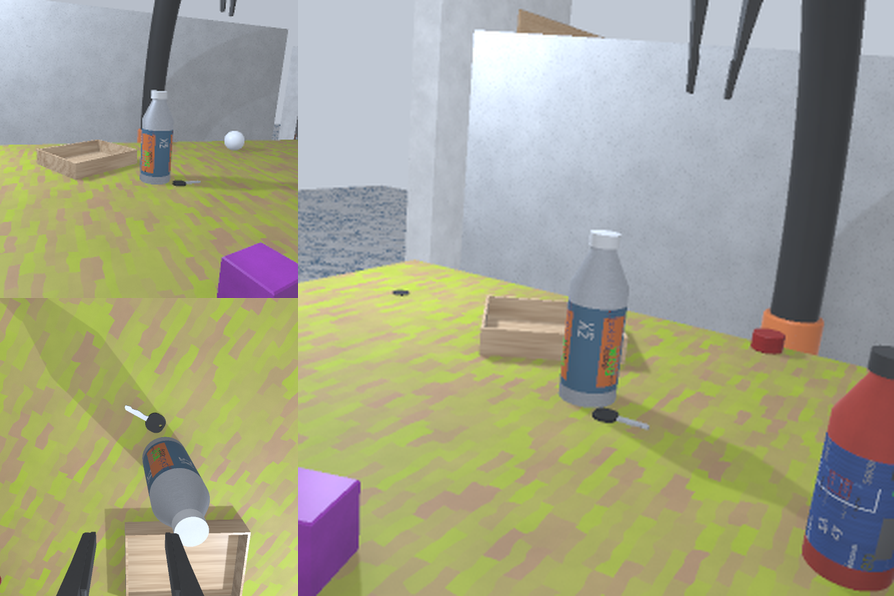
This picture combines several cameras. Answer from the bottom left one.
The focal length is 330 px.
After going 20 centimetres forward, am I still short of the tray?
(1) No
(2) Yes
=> 2
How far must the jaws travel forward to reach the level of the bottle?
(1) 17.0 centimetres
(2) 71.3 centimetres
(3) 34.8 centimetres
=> 1
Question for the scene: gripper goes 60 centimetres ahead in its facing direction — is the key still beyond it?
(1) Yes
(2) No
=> 2
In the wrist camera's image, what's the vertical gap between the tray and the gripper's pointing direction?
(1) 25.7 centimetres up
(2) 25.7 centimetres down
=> 2
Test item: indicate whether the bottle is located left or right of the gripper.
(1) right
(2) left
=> 1
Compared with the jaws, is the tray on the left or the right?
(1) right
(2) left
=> 1
